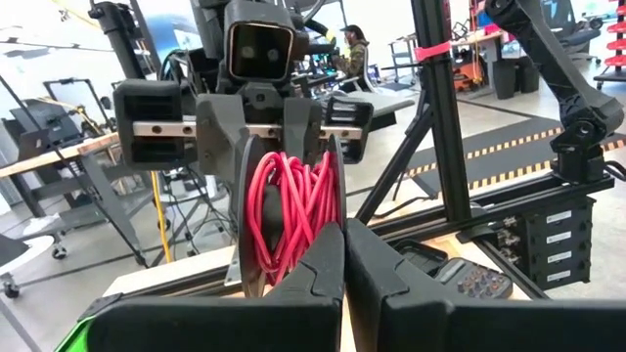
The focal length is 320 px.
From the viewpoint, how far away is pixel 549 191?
581mm

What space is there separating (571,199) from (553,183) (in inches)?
2.07

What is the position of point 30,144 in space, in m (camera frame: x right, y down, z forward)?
(-2.354, -0.289, 2.591)

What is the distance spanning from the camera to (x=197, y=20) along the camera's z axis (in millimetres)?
270

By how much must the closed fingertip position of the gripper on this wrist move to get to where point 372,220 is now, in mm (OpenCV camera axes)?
(112, 70, 574)

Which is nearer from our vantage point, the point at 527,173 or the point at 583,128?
the point at 583,128

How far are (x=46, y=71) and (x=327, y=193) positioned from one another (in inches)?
208.10

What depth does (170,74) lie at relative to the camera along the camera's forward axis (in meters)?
0.482

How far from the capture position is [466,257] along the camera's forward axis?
0.510 m

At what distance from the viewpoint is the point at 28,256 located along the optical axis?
1.454 m

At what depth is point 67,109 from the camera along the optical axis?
338.2 cm

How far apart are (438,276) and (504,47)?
457.2 centimetres

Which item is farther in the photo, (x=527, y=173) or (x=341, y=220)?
(x=527, y=173)

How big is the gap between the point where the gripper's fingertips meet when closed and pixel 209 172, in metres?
0.148

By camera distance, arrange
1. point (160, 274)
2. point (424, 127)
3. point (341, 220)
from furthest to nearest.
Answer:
point (160, 274) > point (424, 127) > point (341, 220)

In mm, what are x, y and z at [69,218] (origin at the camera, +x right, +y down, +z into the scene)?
(-2142, 344, 2735)

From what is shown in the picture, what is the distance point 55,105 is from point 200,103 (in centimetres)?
429.8

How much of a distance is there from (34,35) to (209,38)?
537.8 cm

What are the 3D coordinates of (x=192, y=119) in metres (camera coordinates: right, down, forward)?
(-0.091, -0.044, 0.232)

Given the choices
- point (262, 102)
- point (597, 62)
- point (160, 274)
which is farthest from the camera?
point (597, 62)

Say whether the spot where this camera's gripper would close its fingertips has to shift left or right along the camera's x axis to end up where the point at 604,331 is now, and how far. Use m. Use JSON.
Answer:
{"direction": "right", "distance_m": 0.023}

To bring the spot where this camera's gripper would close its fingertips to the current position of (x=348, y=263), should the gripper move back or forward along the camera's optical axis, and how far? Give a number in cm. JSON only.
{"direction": "back", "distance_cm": 2.4}

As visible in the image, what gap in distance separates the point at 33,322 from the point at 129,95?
272.4 cm

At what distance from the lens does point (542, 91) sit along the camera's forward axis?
147.88 inches

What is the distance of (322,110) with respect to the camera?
240mm

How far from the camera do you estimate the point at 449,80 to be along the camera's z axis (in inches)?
19.28

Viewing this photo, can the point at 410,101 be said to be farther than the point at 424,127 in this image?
Yes
